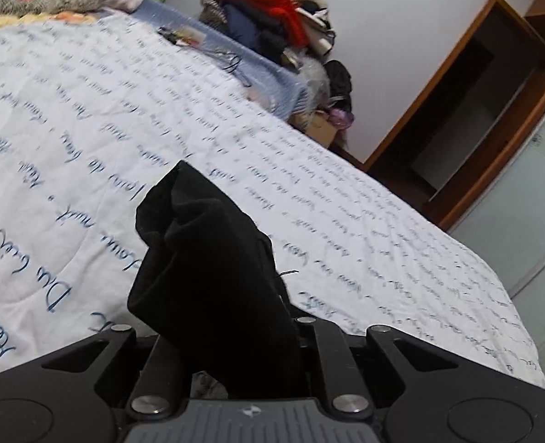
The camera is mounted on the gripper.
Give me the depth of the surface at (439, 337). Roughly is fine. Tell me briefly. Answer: From where the picture was taken, the surface at (439, 337) is about 45 cm away.
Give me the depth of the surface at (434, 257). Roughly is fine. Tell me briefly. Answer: From where the picture was taken, the surface at (434, 257) is about 69 cm away.
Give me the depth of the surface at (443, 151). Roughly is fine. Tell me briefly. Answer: From where the picture was taken, the surface at (443, 151) is about 400 cm away.
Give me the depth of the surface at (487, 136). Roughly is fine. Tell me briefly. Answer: From where the picture was taken, the surface at (487, 136) is about 270 cm away.
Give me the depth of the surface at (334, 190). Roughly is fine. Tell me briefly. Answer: From where the picture was taken, the surface at (334, 190) is about 64 cm away.
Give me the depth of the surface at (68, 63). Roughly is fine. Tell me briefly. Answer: From where the picture was taken, the surface at (68, 63) is about 43 cm away.
